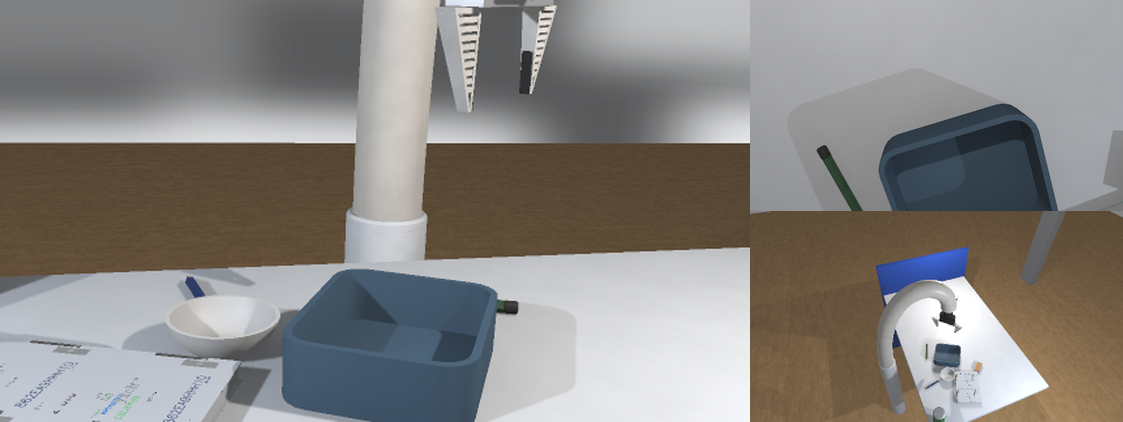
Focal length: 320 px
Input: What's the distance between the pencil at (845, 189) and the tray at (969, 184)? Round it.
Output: 0.13 m
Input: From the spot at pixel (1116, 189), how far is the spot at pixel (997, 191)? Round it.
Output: 0.12 m
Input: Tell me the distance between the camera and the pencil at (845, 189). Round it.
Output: 0.32 m
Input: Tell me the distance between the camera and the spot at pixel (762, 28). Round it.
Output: 0.29 m
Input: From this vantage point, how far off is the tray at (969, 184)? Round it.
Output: 0.33 m
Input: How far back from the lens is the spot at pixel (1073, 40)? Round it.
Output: 0.31 m
